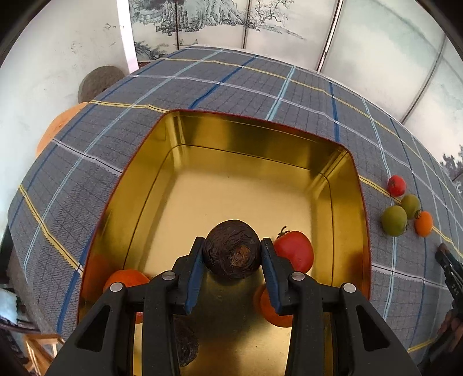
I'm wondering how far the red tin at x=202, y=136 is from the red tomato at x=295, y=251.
about 128 millimetres
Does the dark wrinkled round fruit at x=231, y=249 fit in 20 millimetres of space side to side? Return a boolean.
false
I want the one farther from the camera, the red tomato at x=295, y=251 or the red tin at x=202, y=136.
the red tin
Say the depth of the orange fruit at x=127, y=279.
about 90 millimetres
